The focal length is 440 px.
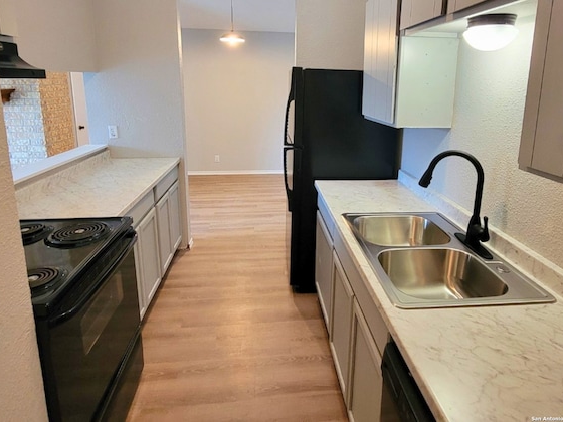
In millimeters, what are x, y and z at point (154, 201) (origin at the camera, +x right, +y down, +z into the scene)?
(-908, -68, 3148)

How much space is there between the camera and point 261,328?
2859mm

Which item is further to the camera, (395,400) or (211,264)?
(211,264)

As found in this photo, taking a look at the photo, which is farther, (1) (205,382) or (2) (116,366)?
(1) (205,382)

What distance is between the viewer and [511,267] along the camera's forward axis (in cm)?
157

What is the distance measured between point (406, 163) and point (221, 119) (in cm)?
510

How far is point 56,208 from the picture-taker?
244 centimetres

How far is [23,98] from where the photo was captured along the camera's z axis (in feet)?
16.0

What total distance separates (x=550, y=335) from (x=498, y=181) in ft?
2.59

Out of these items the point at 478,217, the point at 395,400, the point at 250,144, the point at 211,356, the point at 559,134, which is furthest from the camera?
the point at 250,144

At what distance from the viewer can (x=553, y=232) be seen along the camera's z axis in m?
1.44

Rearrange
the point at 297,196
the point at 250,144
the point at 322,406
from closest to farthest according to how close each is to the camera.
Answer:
the point at 322,406 → the point at 297,196 → the point at 250,144

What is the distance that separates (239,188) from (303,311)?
3.94m

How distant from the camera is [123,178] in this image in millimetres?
3143

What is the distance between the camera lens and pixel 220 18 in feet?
20.5

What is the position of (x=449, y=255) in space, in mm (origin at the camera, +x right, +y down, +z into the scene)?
(692, 184, 1772)

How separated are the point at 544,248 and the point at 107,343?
1716 mm

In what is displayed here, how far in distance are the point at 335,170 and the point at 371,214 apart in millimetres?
895

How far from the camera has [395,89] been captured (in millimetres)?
2177

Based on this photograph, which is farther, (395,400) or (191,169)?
(191,169)

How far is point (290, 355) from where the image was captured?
2.56 metres

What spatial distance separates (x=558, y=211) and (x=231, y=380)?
176 cm

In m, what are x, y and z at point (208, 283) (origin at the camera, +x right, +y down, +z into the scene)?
(-0.58, 0.59, 3.52)
